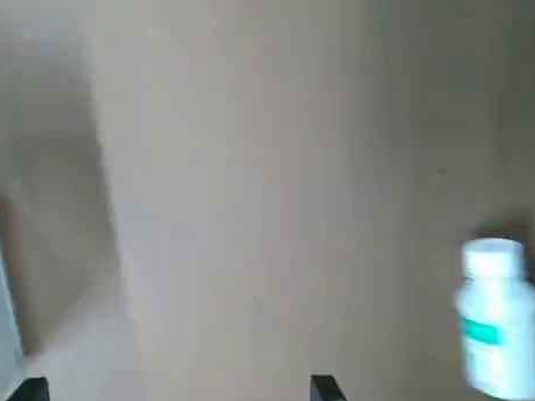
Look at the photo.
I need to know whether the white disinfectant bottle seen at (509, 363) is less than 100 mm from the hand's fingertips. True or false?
False.

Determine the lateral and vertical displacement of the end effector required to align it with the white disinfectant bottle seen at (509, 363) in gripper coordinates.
200 mm right / 49 mm down.

